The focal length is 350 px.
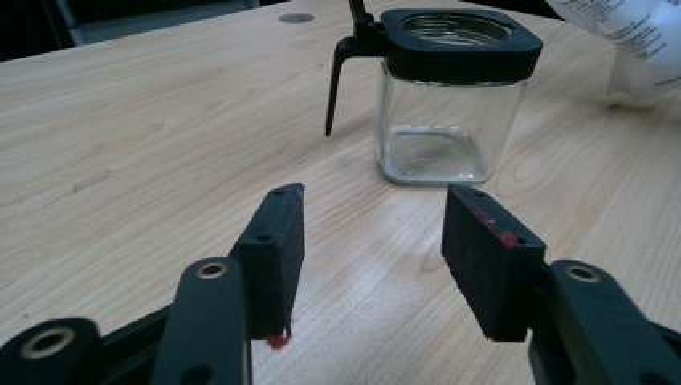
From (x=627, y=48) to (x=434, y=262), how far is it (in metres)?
0.218

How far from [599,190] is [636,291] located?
0.073 m

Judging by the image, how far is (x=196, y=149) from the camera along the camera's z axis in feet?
0.790

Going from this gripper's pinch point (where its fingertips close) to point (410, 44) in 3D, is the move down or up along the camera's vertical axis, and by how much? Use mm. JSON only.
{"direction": "up", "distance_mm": 76}

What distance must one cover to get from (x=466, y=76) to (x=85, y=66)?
1.239 ft

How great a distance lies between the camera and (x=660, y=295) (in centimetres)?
15.5

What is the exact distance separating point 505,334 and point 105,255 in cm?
18.0

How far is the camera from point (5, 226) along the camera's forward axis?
0.186m

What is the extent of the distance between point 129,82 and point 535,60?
13.15 inches

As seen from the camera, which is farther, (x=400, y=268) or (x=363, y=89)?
(x=363, y=89)

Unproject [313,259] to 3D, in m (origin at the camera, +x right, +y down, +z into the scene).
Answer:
(-0.013, 0.032, 0.170)

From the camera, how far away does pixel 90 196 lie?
205 mm

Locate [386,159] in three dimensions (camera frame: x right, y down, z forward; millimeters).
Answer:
(26, -19, 203)

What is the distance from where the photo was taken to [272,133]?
0.841ft

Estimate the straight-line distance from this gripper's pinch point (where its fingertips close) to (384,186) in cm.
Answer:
9.9

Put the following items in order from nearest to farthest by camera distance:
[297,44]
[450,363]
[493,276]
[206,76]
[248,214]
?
[493,276] → [450,363] → [248,214] → [206,76] → [297,44]

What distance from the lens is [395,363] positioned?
133 millimetres

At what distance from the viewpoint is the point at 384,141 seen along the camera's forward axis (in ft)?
0.653

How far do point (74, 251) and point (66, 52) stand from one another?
0.325 meters

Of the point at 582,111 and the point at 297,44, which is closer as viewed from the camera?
the point at 582,111

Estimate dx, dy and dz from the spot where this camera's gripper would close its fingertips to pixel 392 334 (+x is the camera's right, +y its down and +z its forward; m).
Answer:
(0.011, 0.050, 0.028)

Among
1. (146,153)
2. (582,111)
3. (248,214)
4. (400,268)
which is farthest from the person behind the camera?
(582,111)

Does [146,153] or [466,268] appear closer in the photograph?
[466,268]

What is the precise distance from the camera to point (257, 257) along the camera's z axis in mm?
71

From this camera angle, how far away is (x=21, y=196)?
0.205 m

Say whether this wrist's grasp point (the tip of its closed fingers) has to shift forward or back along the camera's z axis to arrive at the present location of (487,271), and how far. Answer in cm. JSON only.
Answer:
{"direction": "back", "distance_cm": 3.6}

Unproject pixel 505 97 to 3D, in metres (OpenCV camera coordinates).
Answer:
(0.081, -0.047, 0.171)
